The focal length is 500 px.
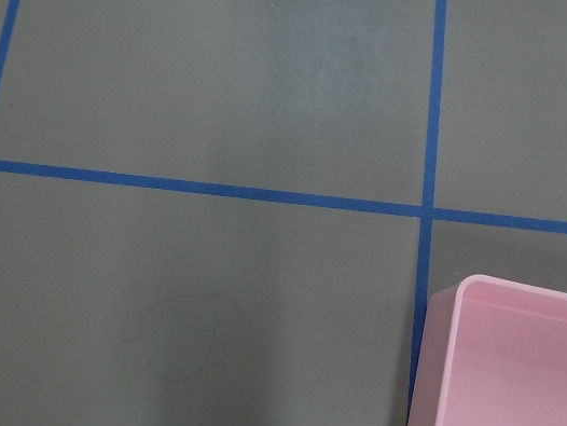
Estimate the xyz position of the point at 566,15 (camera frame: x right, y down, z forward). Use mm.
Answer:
(265, -185, 459)

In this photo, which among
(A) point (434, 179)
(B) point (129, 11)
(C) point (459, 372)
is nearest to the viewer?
(C) point (459, 372)

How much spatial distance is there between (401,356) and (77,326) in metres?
0.273

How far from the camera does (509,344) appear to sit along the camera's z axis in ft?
1.347

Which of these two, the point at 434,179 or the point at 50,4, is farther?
the point at 50,4

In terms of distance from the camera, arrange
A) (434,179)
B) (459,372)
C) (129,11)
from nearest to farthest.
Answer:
(459,372) < (434,179) < (129,11)

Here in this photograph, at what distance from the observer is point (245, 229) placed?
0.434 meters

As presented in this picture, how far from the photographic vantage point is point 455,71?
17.80 inches

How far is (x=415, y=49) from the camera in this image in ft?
1.499

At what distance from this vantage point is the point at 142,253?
1.420 feet

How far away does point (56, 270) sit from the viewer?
1.418ft

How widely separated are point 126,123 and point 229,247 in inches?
5.80

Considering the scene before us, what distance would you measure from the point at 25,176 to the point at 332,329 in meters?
0.302

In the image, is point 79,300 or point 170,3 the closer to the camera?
point 79,300

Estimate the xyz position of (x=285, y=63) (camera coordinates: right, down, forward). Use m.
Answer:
(0.002, -0.138, 0.458)

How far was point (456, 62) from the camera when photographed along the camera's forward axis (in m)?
0.454

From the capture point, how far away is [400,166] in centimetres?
43.9

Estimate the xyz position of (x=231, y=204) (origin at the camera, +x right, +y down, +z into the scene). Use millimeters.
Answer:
(-46, -8, 438)

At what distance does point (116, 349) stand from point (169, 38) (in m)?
0.283

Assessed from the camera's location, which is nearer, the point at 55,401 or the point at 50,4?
the point at 55,401

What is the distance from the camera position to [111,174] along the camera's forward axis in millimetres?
445

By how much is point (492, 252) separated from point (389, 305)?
0.326 ft

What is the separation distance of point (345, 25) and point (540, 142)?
20.6 cm
